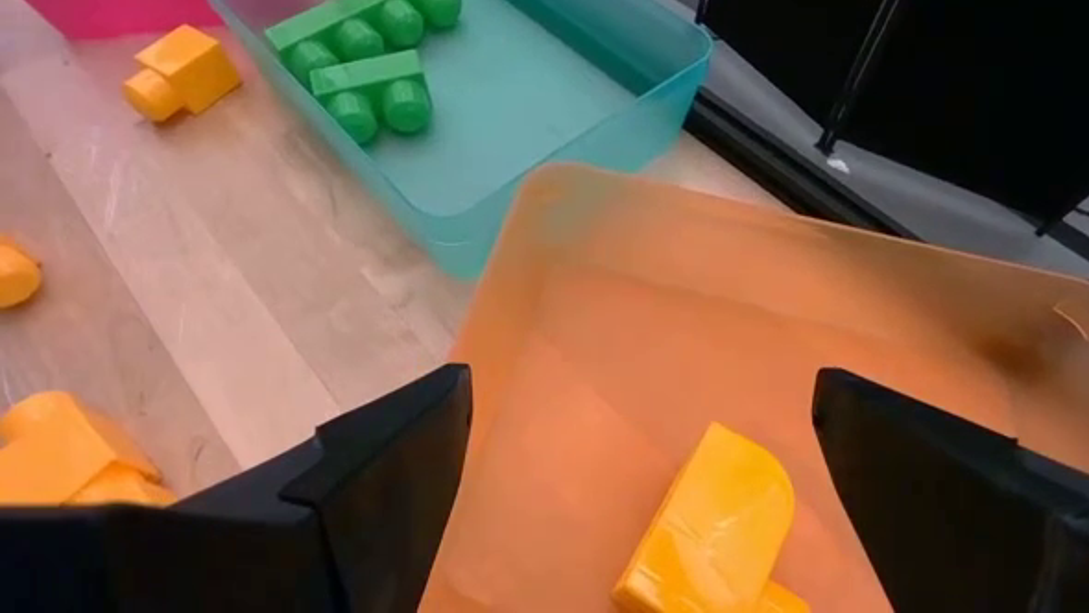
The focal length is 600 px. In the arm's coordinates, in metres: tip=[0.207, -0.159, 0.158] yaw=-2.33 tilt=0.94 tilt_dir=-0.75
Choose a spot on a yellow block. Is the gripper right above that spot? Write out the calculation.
Yellow block: at (711, 521)
Going straight down, the gripper lands at: (624, 547)
Offset right in the image: about 0.025 m
Offset up in the image: about -0.003 m
Image right, in the arm's axes = (cos(yaw), sin(yaw)) = (cos(-2.33), sin(-2.33)) = (-0.688, -0.725)
Image up, in the arm's axes = (-sin(yaw), cos(yaw)) = (0.725, -0.688)
Move = offset right * image right + offset up * image up = 0.025 * (-0.688, -0.725) + (-0.003) * (0.725, -0.688) = (-0.019, -0.016) m
New position = tip + move = (0.207, -0.159) + (-0.019, -0.016) = (0.188, -0.175) m
Distance to move = sqrt((-0.019)^2 + (-0.016)^2) = 0.025 m
Lined up (within 0.02 m)? 0.025 >= 0.02, so no
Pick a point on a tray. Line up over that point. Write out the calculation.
Tray: at (591, 318)
Going straight down, the gripper lands at: (624, 547)
Offset right in the image: about -0.014 m
Offset up in the image: about 0.108 m
Image right, in the arm's axes = (cos(yaw), sin(yaw)) = (cos(-2.33), sin(-2.33)) = (-0.688, -0.725)
Image up, in the arm's axes = (-sin(yaw), cos(yaw)) = (0.725, -0.688)
Move = offset right * image right + offset up * image up = -0.014 * (-0.688, -0.725) + 0.108 * (0.725, -0.688) = (0.088, -0.064) m
New position = tip + move = (0.207, -0.159) + (0.088, -0.064) = (0.295, -0.223) m
Distance to move = sqrt(0.088^2 + (-0.064)^2) = 0.109 m
Lined up before moving (within 0.02 m)? 0.109 >= 0.02, so no
